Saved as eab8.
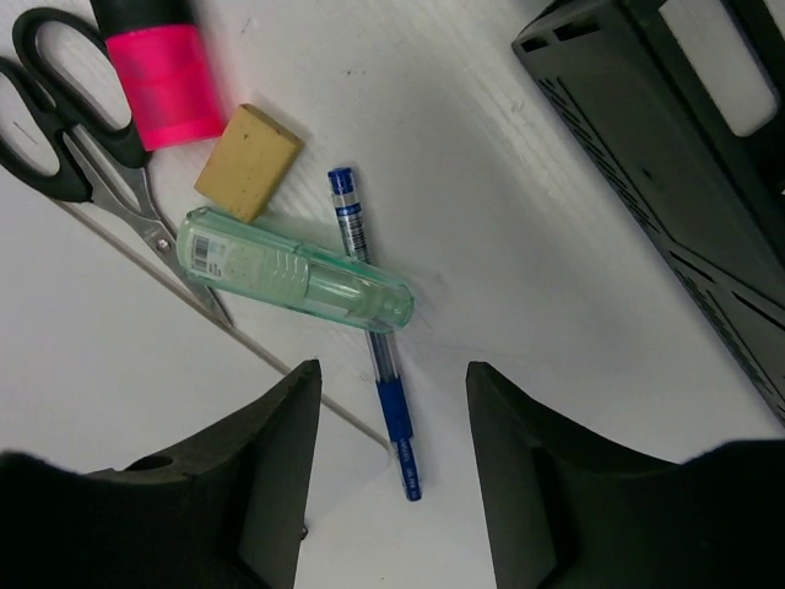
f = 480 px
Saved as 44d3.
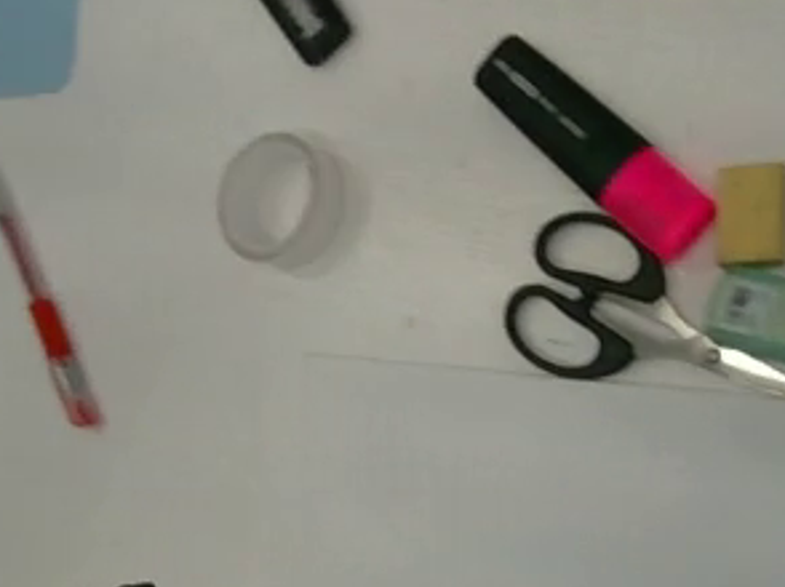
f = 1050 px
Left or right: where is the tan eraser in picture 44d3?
Right
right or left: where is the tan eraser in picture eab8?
Left
